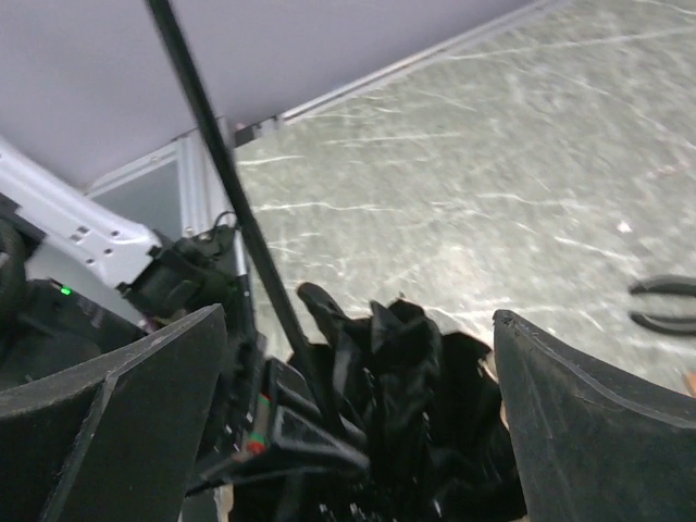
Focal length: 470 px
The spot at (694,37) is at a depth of 53.0 centimetres.
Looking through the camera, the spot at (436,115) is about 61.9 centimetres away.
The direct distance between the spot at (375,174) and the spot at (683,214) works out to 35.2 centimetres.
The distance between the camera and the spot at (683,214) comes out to 46.6 centimetres.
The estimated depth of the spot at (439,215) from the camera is 56.4 centimetres.
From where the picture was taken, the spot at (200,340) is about 13.0 centimetres away.
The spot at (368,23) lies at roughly 65.5 centimetres from the camera.
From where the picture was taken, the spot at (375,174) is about 61.9 centimetres away.
